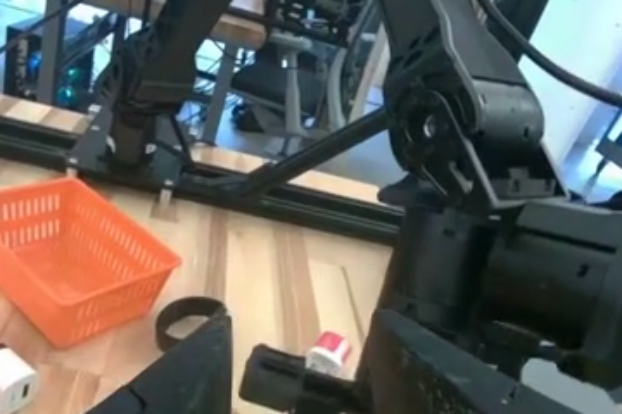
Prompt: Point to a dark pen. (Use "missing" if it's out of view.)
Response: missing

